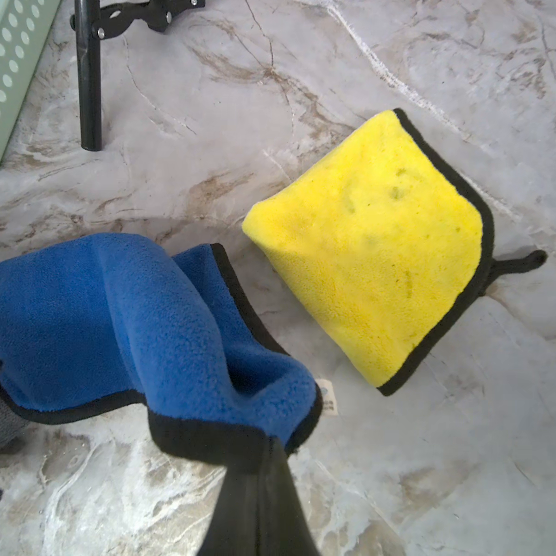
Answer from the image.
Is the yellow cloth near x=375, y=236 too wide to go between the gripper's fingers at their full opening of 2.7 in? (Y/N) Y
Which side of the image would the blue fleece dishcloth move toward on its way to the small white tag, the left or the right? right
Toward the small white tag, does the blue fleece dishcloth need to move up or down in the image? down
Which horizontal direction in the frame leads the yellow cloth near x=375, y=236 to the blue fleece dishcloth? left
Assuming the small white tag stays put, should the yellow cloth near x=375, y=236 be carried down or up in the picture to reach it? down
